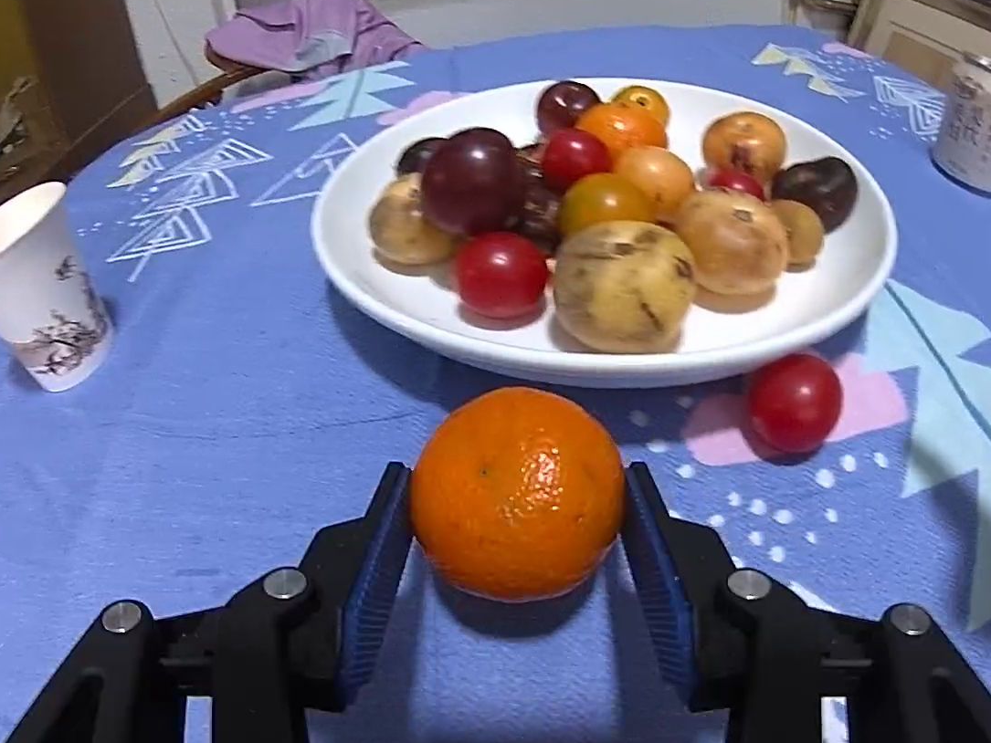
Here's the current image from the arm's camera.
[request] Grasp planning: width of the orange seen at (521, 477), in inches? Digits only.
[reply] 1.7
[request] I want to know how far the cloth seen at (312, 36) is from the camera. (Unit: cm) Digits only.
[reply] 88.8
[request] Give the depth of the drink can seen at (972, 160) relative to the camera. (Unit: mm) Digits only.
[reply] 273
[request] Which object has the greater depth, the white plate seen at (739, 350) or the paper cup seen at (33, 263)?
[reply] paper cup
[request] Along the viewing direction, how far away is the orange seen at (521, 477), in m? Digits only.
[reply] 0.102
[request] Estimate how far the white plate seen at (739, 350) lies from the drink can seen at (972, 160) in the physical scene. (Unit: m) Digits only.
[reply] 0.309
